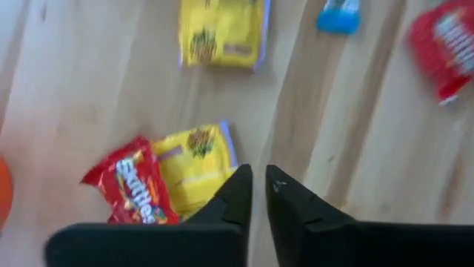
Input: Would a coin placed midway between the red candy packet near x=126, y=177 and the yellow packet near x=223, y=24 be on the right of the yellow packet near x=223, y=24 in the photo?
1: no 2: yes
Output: 1
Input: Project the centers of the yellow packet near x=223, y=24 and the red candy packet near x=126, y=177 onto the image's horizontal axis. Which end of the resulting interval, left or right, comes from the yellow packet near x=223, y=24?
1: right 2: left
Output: 1
